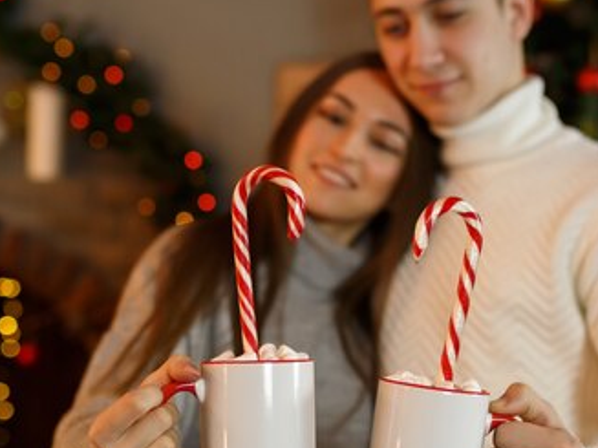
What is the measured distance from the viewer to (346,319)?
1.49m

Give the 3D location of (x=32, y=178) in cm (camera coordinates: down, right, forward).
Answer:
(-12, -70, 275)

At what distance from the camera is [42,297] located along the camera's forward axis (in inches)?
114

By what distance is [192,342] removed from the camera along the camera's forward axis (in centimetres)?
143

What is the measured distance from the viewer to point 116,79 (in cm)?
269

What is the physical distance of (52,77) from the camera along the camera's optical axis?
270cm

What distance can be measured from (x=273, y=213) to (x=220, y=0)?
1.42 m

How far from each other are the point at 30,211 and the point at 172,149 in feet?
1.40

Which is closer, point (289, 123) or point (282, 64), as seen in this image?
point (289, 123)

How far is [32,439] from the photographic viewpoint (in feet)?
10.2

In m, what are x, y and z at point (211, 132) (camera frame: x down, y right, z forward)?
(-0.25, -0.24, 2.83)

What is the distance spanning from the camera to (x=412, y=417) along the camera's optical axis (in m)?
0.98

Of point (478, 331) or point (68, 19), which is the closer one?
point (478, 331)

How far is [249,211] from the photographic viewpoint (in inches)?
62.9

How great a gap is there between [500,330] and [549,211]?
0.17 metres

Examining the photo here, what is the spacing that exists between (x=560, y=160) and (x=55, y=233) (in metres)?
1.69

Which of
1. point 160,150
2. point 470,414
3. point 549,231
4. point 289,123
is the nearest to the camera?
point 470,414

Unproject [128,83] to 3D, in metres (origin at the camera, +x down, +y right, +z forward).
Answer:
(-0.37, -0.44, 2.72)

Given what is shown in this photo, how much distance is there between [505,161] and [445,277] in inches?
7.6

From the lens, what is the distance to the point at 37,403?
3.09m

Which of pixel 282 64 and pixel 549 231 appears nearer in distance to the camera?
pixel 549 231

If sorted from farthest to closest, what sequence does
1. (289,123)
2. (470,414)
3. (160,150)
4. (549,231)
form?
(160,150), (289,123), (549,231), (470,414)

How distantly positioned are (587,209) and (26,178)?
5.94ft
